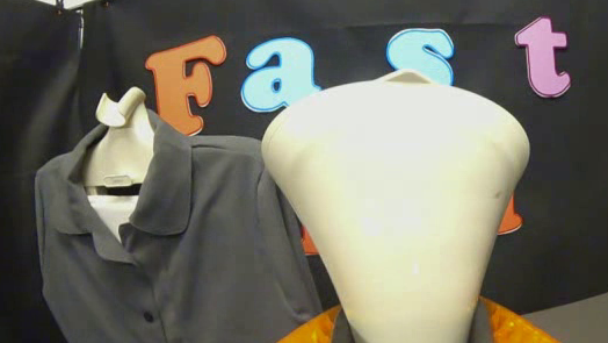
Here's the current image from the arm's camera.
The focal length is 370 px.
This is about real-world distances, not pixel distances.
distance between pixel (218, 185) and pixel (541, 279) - 1.109 m
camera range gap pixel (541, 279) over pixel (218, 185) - 0.571 m
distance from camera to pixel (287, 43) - 1.005 m
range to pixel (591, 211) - 0.957 m
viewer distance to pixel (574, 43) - 0.894 m
